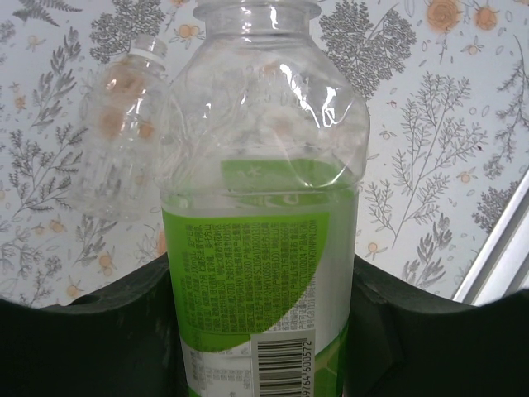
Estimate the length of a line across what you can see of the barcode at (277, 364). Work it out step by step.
Real size ≈ 1.6 cm
Edges: (254, 364), (313, 364)
Size in pixels = 313 − 254 = 59 px
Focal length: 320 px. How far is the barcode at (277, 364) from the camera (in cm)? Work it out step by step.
Distance from the camera = focal length × real size / size in pixels = 320 × 1.6 / 59 = 8.7 cm
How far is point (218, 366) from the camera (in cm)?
8.6
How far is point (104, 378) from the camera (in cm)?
6.3
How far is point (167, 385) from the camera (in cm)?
9.1
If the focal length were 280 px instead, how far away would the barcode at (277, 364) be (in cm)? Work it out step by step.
Distance from the camera = focal length × real size / size in pixels = 280 × 1.6 / 59 = 7.6 cm
